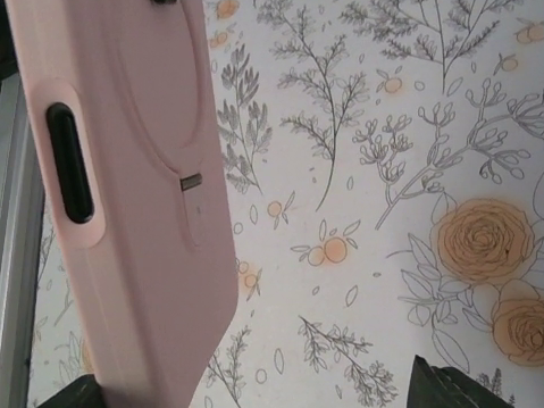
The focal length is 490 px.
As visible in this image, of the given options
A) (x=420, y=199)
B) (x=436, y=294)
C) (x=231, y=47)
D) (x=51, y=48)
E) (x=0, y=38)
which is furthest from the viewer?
(x=0, y=38)

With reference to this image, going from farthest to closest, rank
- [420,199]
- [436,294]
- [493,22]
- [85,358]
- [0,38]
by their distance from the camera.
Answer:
[0,38] → [85,358] → [493,22] → [420,199] → [436,294]

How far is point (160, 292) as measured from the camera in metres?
0.092

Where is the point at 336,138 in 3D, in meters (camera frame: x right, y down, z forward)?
(0.034, -0.035, 0.261)

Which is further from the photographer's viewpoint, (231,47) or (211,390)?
(231,47)

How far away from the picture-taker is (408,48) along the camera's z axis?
0.264 meters

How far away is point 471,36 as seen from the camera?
0.251 m

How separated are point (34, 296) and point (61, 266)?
0.031 meters

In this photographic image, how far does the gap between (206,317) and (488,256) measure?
13.9 cm

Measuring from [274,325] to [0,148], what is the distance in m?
0.289

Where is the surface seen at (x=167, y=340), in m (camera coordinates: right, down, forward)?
(-0.020, 0.026, 0.091)

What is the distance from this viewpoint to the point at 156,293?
0.090m

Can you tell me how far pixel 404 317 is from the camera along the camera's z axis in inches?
8.23

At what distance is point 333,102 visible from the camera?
27.1 cm

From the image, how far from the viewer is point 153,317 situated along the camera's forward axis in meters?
0.087

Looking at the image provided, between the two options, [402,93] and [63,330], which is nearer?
[402,93]

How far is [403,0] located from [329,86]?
0.209 ft

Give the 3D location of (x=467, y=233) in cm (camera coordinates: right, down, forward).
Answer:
(8.5, 1.3, 21.2)

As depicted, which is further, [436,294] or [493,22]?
[493,22]

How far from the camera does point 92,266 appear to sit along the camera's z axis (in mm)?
81

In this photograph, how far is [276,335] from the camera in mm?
230

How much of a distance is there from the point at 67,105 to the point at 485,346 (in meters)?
0.179

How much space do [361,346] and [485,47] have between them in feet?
0.518
